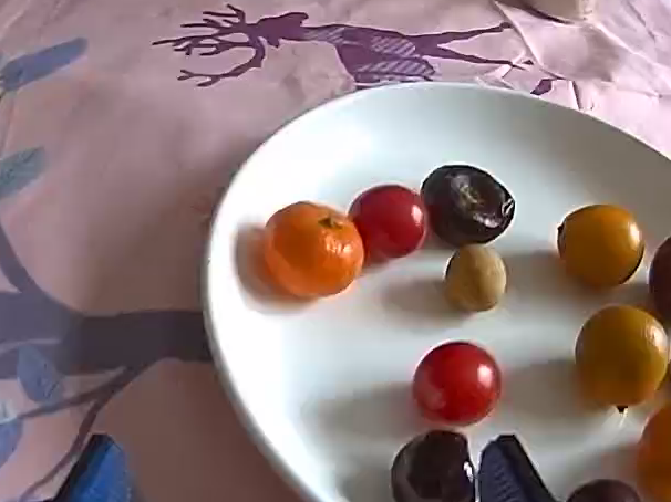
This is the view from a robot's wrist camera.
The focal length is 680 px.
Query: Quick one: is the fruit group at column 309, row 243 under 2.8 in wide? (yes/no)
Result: Yes.
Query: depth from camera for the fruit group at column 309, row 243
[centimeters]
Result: 24.7
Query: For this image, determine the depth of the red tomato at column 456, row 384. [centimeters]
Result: 21.5
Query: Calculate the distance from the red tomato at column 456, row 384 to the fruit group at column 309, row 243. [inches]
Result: 2.9
